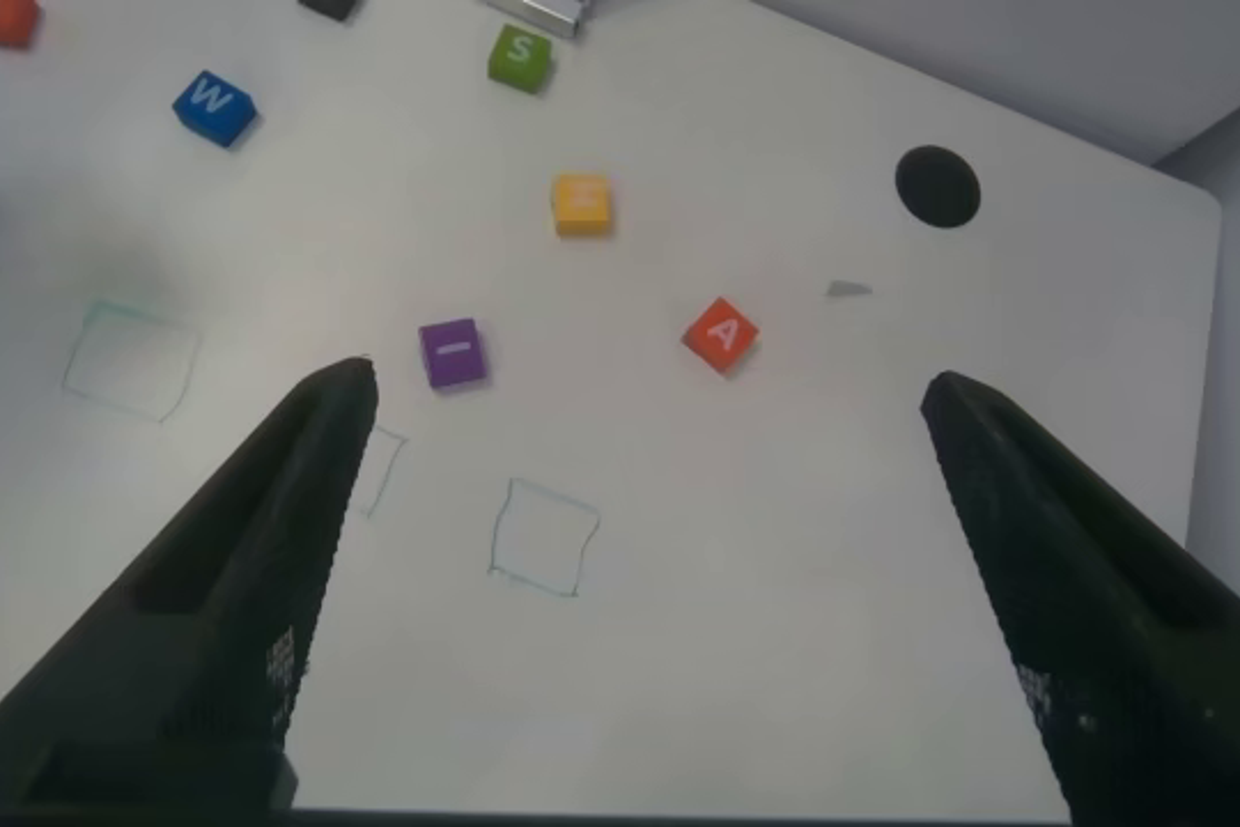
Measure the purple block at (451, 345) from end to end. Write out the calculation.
Physical size ≈ 3.3 cm
Edges: (446, 322), (459, 382)
Size in pixels = √((459 − 446)² + (382 − 322)²) = 61 px
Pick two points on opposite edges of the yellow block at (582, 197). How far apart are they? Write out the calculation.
Physical size ≈ 3.4 cm
Edges: (582, 175), (582, 235)
Size in pixels = 235 − 175 = 60 px
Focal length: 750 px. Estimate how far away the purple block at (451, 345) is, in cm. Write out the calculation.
Distance from the camera = focal length × physical size ÷ size in pixels = 750 × 3.3 ÷ 61 = 40.6 cm
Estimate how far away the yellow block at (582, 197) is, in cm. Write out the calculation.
Distance from the camera = focal length × physical size ÷ size in pixels = 750 × 3.4 ÷ 60 = 42.5 cm
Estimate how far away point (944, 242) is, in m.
0.47
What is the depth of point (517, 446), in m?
0.40
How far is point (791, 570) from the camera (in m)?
0.40
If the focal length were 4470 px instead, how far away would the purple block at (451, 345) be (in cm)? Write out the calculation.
Distance from the camera = focal length × physical size ÷ size in pixels = 4470 × 3.3 ÷ 61 = 241.8 cm
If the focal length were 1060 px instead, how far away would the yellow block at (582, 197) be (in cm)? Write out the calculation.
Distance from the camera = focal length × physical size ÷ size in pixels = 1060 × 3.4 ÷ 60 = 60.1 cm
